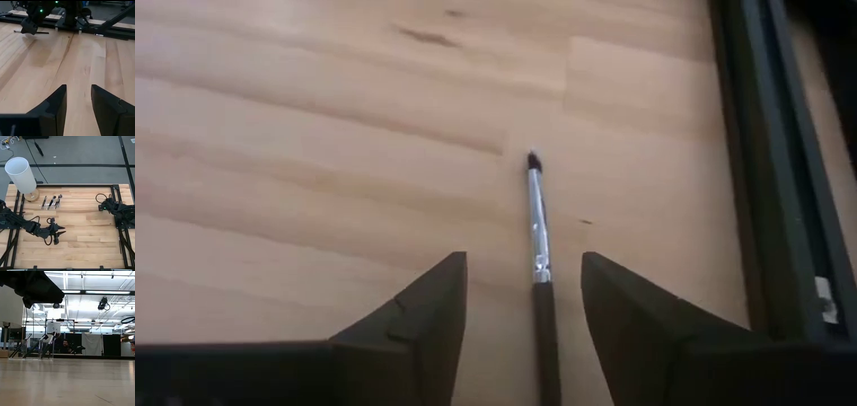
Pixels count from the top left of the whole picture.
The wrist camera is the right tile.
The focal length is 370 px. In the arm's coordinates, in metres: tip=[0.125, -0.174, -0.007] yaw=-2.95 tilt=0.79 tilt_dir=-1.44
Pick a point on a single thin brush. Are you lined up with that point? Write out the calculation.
Single thin brush: at (535, 254)
Spot straight below the gripper: (519, 283)
Gap right in the image ≈ 0.006 m
Gap up in the image ≈ 0.010 m
Image right, in the arm's axes = (cos(yaw), sin(yaw)) = (cos(-2.95), sin(-2.95)) = (-0.982, -0.190)
Image up, in the arm's axes = (-sin(yaw), cos(yaw)) = (0.190, -0.982)
Move = gap right × image right + gap up × image up = 0.006 × (-0.982, -0.190) + 0.010 × (0.190, -0.982) = (-0.004, -0.011) m
Target = tip + move = (0.125, -0.174) + (-0.004, -0.011) = (0.121, -0.185) m
Length of the move = √((-0.004)² + (-0.011)²) = 0.012 m
Lined up (within 0.02 m)? 0.012 < 0.02, so yes
